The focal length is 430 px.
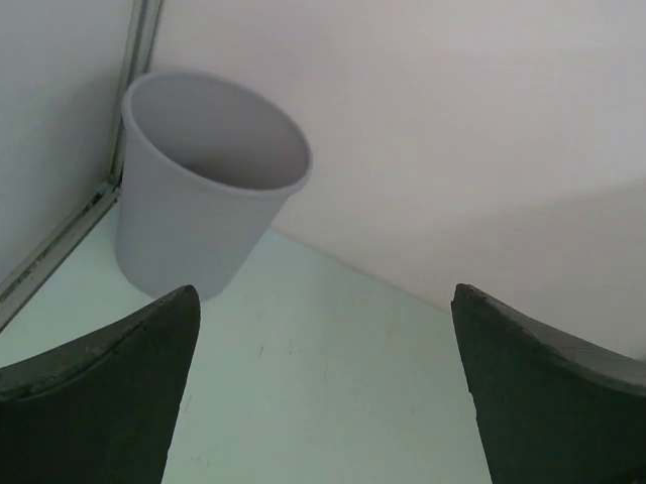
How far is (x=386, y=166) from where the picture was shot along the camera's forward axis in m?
0.751

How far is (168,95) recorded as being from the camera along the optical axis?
1.970ft

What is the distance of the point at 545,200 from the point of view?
746 millimetres

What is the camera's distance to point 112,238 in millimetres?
694

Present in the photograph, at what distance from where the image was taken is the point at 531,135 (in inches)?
26.73

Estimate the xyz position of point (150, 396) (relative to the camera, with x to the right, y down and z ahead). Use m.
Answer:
(-0.043, 0.039, 0.109)

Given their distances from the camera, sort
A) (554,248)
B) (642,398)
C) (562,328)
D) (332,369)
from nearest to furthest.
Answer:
1. (642,398)
2. (332,369)
3. (554,248)
4. (562,328)

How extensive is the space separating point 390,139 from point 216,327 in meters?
0.412

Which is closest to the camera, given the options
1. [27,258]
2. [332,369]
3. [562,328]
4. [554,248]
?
[27,258]

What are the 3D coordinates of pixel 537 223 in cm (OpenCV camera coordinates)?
(39.0, -3.4, 77.8)

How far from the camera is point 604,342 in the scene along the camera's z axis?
0.951 metres

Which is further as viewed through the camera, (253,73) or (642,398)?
(253,73)

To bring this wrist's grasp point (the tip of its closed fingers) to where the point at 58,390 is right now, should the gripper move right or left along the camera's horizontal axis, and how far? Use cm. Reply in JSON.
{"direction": "left", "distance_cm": 4.5}

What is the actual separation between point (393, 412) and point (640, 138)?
585mm

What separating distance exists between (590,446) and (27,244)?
72.0 cm

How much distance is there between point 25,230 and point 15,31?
0.996ft

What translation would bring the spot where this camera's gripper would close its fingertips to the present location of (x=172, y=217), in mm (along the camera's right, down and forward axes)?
(-185, -49, 383)

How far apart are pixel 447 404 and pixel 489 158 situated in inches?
17.39

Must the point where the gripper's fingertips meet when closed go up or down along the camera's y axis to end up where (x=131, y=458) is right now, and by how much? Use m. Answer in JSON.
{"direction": "down", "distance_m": 0.031}

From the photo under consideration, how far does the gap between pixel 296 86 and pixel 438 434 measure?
24.44 inches

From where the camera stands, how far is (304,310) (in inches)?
30.58

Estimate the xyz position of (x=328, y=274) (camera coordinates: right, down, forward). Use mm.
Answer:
(11, 65, 863)

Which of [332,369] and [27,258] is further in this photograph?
[332,369]

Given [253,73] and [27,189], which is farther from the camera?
[253,73]

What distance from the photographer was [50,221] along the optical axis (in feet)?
2.184

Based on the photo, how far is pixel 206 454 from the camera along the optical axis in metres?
0.548

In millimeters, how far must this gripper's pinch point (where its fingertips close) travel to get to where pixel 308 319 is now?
628
